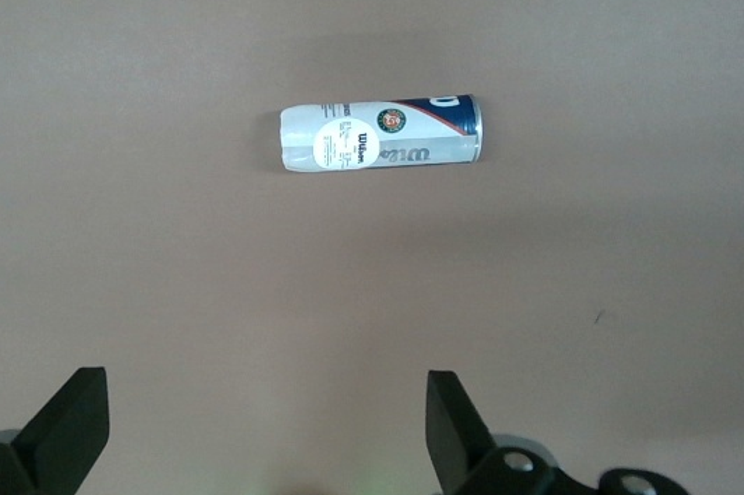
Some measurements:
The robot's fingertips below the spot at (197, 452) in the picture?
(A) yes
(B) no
(B) no
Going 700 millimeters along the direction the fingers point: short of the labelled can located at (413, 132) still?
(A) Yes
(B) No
(B) No
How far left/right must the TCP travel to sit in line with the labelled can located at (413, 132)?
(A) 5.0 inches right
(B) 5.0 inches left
(A) 5.0 inches right
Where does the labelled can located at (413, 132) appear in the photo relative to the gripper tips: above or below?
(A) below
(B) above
(B) above
